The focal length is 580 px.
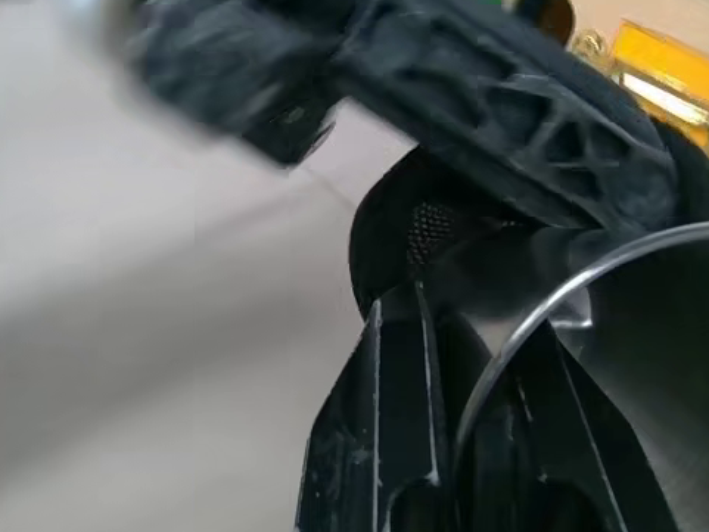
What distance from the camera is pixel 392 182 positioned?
0.312 ft

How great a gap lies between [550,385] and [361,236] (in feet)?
0.156

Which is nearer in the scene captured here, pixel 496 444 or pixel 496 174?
pixel 496 444

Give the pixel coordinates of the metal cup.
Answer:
(708, 389)

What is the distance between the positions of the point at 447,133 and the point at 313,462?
4.9 centimetres

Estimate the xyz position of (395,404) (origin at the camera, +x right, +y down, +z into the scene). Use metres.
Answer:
(0.004, 0.015, 0.062)

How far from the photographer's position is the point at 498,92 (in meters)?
0.082

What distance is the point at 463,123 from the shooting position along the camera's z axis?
0.083m

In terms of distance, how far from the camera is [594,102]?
0.267 ft

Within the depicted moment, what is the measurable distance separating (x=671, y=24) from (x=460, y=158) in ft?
0.926

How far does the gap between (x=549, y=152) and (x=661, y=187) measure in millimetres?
16

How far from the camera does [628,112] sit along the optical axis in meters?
0.081

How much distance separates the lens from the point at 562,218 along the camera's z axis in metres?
0.081

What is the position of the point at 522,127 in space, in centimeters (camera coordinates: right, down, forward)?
(2.5, -2.0, 8.3)

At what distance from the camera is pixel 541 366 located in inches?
2.60

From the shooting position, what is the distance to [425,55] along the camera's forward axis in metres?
0.081
